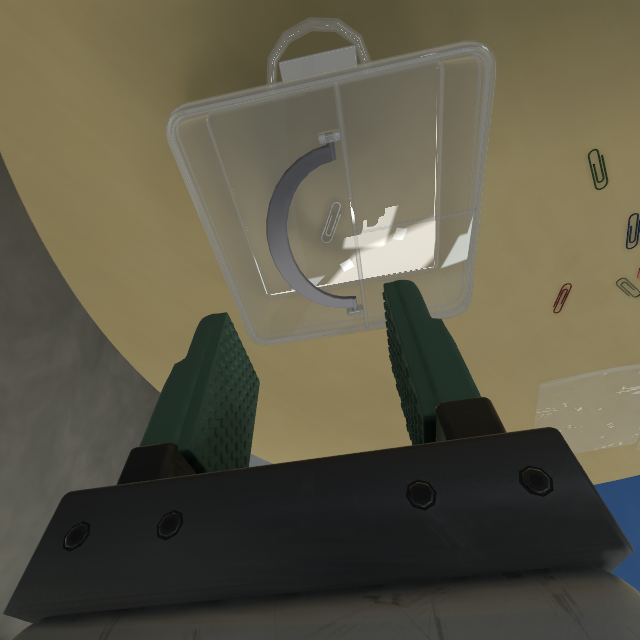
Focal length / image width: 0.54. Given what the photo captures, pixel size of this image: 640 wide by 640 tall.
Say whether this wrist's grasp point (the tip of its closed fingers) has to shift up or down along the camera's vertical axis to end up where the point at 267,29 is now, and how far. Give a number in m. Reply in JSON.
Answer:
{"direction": "up", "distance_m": 0.145}

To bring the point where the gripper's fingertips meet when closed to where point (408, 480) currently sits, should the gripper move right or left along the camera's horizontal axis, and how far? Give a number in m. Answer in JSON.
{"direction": "right", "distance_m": 0.017}

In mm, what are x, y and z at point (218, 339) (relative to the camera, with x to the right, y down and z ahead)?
(-32, 6, 111)

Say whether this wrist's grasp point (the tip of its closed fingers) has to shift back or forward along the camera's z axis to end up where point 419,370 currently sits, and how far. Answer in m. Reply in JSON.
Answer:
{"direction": "back", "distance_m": 0.045}

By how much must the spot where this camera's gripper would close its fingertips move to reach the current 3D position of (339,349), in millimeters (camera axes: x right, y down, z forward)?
(19, 19, 173)

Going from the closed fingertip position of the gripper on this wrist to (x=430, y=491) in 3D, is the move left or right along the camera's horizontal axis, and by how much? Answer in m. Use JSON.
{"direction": "right", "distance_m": 0.020}

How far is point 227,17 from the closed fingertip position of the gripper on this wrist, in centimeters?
15.8

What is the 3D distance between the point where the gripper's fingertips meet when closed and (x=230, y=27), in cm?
15.6

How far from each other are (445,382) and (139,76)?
8.17 inches

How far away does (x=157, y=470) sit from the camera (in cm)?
7.7

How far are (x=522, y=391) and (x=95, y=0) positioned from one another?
41.4 centimetres

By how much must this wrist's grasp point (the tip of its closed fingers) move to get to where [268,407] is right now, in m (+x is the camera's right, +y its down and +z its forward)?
(-0.049, 0.080, 0.221)

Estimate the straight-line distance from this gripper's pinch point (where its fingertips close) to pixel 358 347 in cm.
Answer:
17.7

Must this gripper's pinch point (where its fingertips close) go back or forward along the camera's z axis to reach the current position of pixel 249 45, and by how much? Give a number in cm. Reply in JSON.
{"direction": "forward", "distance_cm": 4.2}

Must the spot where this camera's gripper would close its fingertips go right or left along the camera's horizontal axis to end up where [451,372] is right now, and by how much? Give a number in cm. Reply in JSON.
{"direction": "right", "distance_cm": 3.2}

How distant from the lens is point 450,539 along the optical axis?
0.052 metres

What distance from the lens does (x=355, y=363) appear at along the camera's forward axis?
1.036 ft

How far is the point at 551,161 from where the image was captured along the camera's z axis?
211 mm

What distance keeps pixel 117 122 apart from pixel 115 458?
85.9cm

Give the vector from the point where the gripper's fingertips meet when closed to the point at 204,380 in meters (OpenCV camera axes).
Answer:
(-0.030, 0.010, -0.033)
